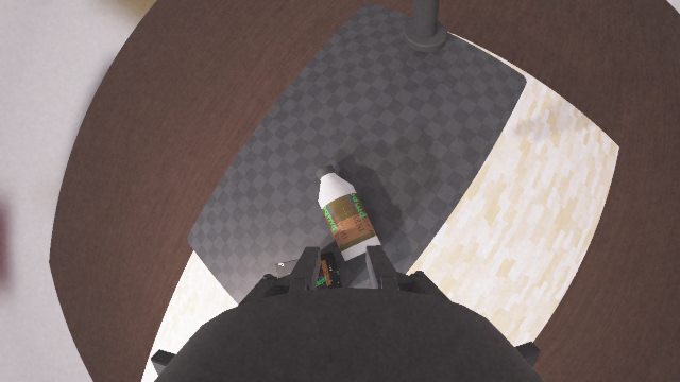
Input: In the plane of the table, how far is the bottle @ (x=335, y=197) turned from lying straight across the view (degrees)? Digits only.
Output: 65
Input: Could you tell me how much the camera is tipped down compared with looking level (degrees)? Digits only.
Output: 72
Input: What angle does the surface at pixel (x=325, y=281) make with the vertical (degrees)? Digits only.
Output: 0
